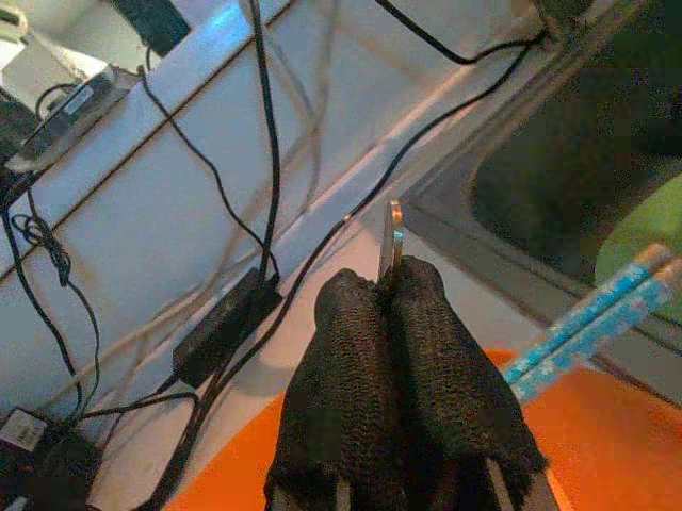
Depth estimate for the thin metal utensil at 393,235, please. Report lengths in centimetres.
9.4 cm
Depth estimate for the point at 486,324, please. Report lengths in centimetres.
25.0 cm
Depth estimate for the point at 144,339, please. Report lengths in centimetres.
46.0 cm
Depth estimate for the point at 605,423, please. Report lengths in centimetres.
16.1 cm
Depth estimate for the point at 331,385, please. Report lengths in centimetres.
6.2 cm
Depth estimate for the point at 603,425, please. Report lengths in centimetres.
16.1 cm
